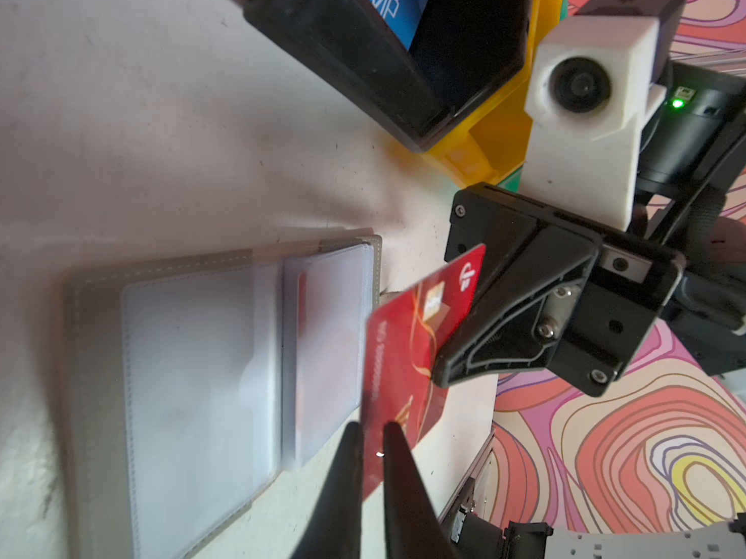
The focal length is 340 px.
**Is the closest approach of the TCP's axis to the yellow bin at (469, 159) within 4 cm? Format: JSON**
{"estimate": false}

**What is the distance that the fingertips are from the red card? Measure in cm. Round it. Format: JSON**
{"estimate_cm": 3}

